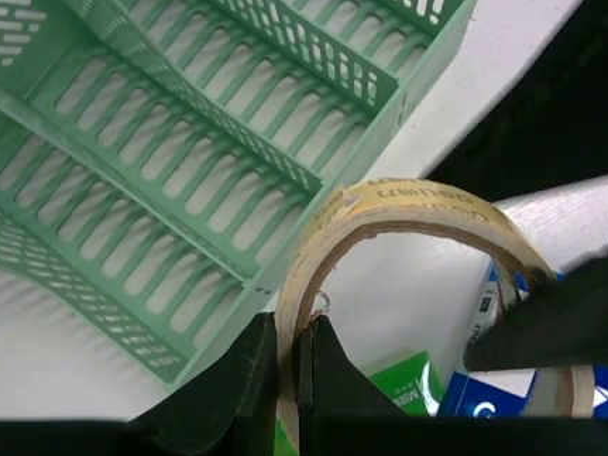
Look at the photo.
How far from the camera would you say point column 445, row 397 is? (Unit: cm) Number only.
38.4
Given 89 cm, is point column 165, row 20 nearer the camera than that?
Yes.
Of point column 311, row 195 and point column 553, row 115, which one is farther from the camera?
point column 311, row 195
Between point column 540, row 141 and point column 459, row 136, which is nearer the lens?
point column 540, row 141
Checking: how far is point column 287, row 75 from my camera right now? (Unit: cm) Number only.
44.6
